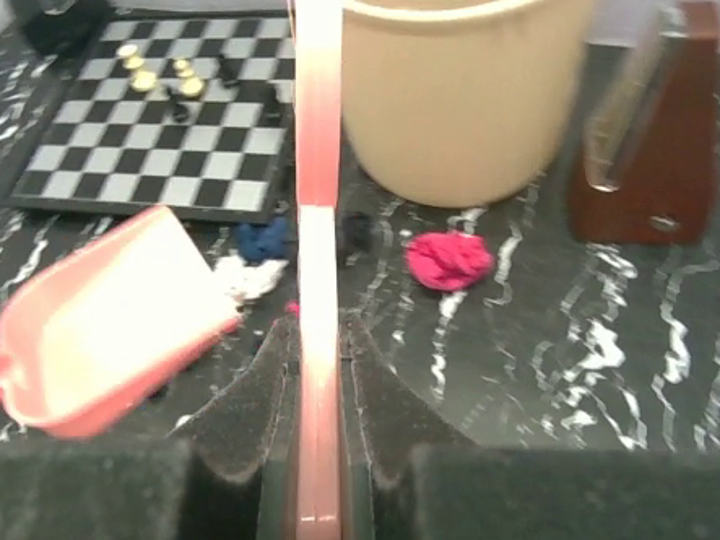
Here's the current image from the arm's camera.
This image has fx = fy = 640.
- farther of pixel (18,174) and the brown metronome at (646,127): Pixel (18,174).
- distance from camera to pixel (397,409): 93 millimetres.
- depth at pixel (473,246): 544 millimetres.
- more distant of pixel (486,30) / pixel (525,329): Pixel (525,329).
- distance camera to pixel (608,248): 559 millimetres.
- estimated depth of pixel (561,262): 558 millimetres.
- est. distance the brown metronome at (646,127) to pixel (525,329): 180 millimetres.
